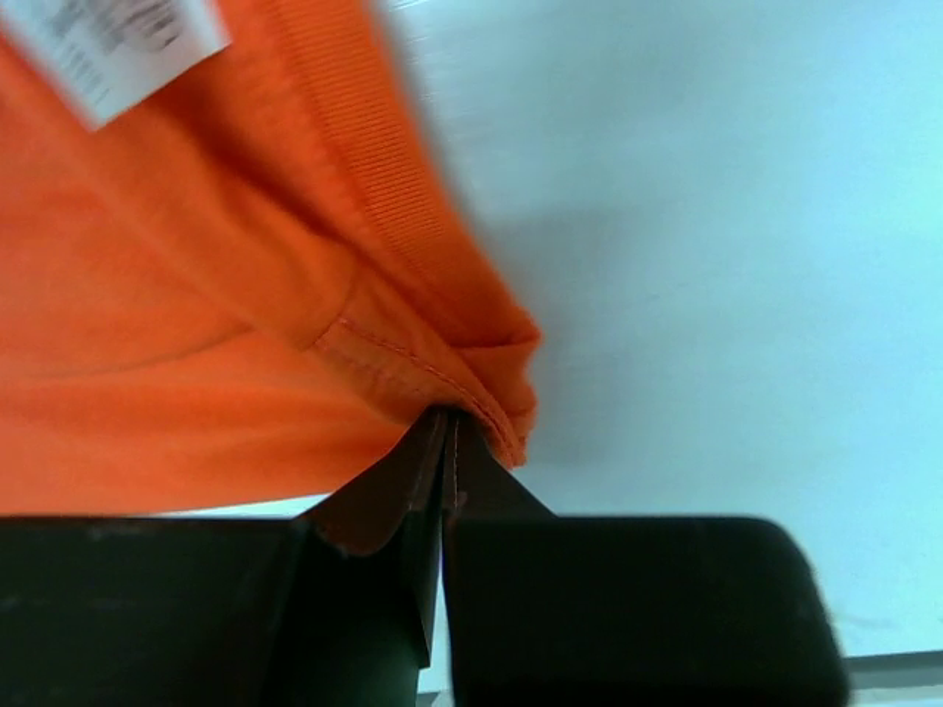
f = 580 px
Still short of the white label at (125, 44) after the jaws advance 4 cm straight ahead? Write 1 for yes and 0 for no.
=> 0
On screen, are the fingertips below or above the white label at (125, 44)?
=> Below
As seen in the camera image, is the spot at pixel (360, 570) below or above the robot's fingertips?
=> Below
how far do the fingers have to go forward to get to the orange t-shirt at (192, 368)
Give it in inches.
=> About 0.2 in
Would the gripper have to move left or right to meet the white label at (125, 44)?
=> Left
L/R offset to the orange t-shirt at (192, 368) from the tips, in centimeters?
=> Left 6.2 cm
